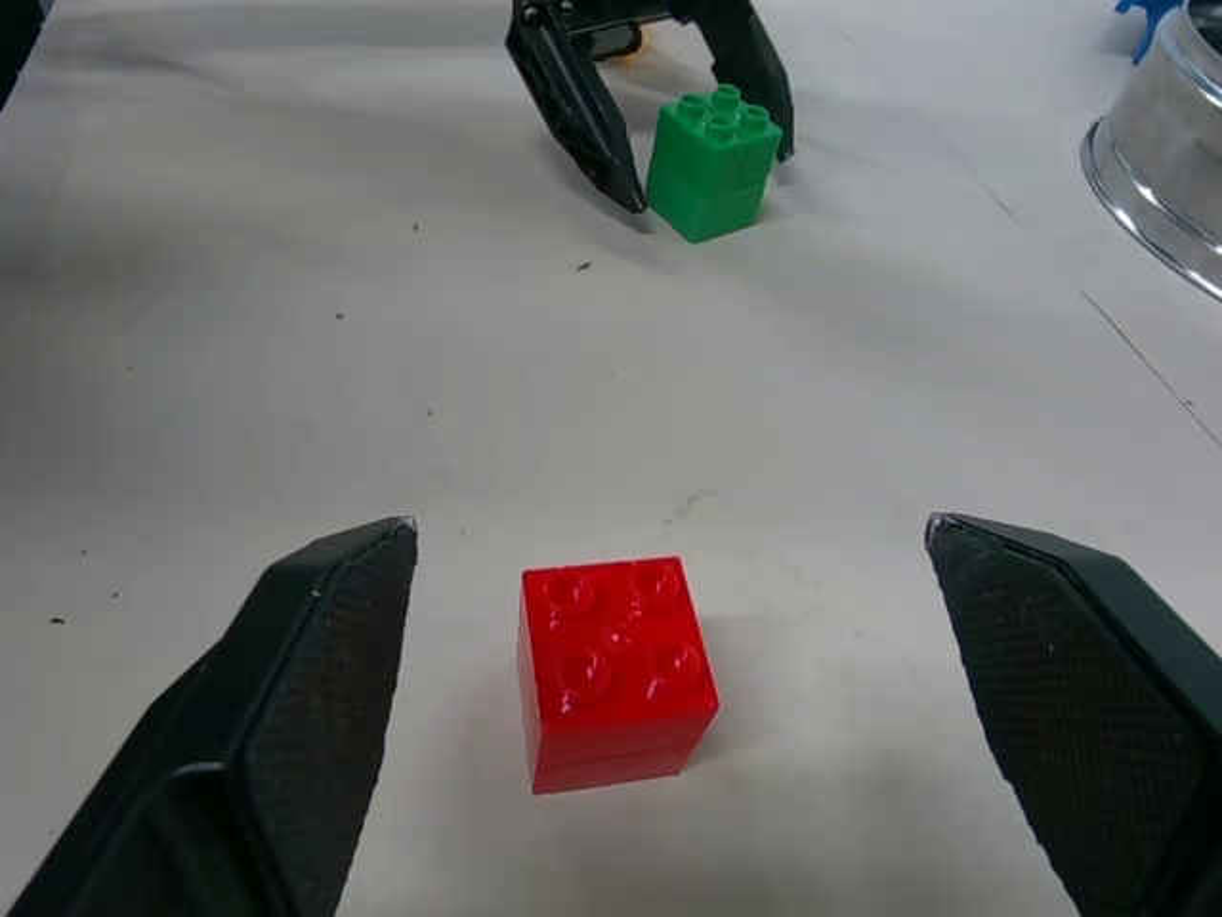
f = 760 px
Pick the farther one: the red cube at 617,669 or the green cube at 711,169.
the green cube

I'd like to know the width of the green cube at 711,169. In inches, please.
1.7 inches

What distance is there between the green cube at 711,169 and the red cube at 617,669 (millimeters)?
188 millimeters

